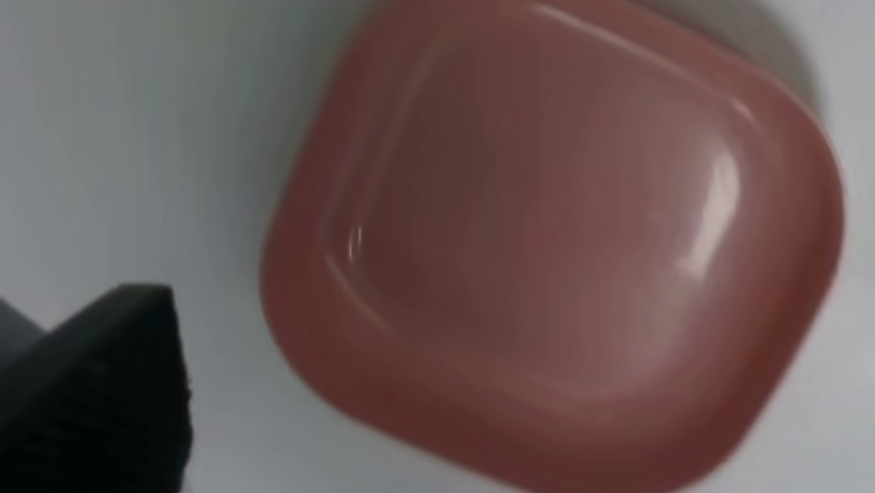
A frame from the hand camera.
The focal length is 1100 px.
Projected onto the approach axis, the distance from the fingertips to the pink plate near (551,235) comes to 15.7 cm.
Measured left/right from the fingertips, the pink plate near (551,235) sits 1.2 cm to the left.
